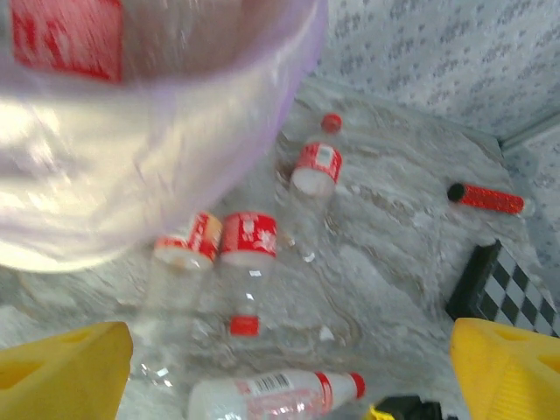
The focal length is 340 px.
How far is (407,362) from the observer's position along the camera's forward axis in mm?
482

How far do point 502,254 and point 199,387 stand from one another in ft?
1.861

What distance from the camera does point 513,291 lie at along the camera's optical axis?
0.589m

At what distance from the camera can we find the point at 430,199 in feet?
2.099

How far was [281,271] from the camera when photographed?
1.449 ft

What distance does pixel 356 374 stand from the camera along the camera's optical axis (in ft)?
1.362

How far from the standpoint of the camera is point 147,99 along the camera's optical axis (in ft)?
0.326

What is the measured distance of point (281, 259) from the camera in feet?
1.470

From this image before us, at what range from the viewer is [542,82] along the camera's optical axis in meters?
0.707

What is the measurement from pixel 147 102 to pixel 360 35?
55.2cm

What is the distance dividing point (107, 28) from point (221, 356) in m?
0.321

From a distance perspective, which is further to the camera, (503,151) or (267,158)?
(503,151)

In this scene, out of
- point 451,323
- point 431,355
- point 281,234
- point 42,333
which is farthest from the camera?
point 451,323

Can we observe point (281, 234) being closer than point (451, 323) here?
Yes

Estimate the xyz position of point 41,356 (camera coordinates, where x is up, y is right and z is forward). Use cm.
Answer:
(-3.1, -5.1, 7.1)

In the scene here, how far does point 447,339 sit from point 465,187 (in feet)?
0.921

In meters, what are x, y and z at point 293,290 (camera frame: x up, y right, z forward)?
(-0.102, 0.012, 0.441)
